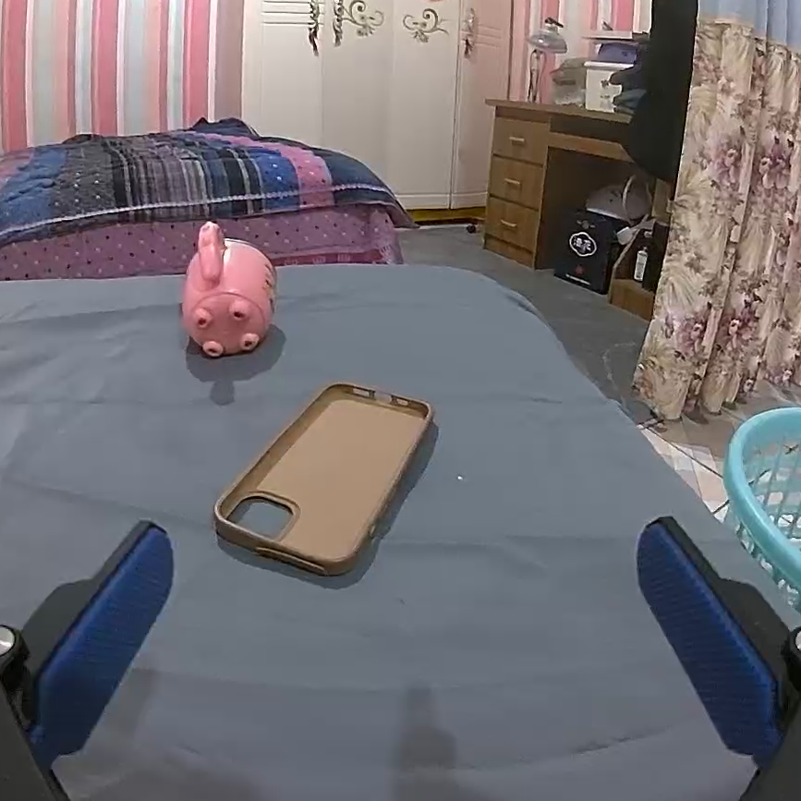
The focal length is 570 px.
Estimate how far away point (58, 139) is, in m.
2.573
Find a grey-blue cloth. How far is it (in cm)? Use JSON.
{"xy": [494, 629], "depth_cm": 22.3}
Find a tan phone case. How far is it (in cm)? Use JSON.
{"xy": [331, 475], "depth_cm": 30.8}
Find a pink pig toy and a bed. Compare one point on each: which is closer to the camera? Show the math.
Pink pig toy: pixel (225, 302), depth ≈ 41.4 cm
Bed: pixel (78, 194), depth ≈ 113.4 cm
Depths: 41.4 < 113.4
Closer to the camera: pink pig toy
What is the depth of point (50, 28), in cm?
227.9
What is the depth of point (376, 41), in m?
2.655
